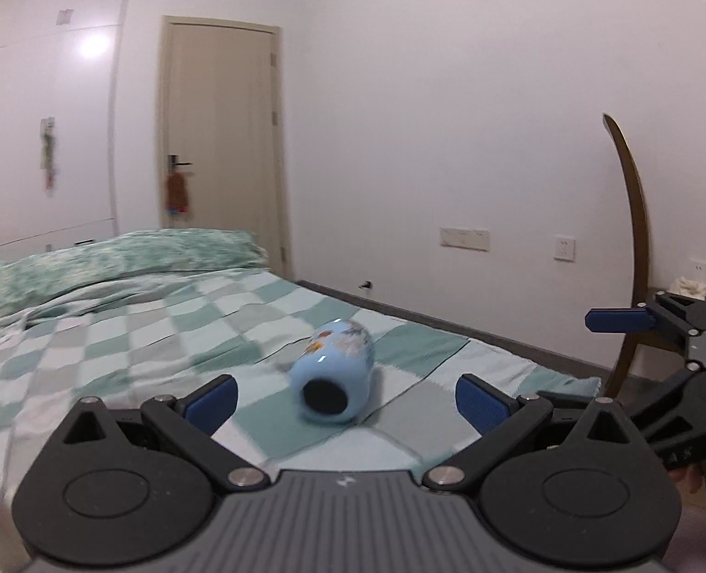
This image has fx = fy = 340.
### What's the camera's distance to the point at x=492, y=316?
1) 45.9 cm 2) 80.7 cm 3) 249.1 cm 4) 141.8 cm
4

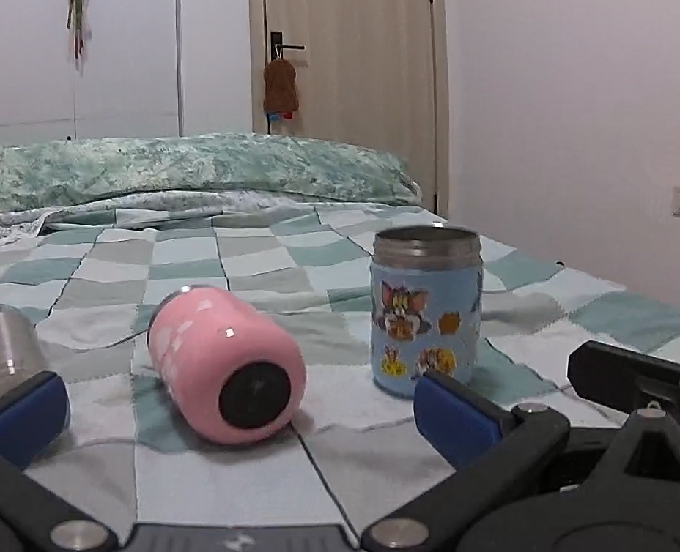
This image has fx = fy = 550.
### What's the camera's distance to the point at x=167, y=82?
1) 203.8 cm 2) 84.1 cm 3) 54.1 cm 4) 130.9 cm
1

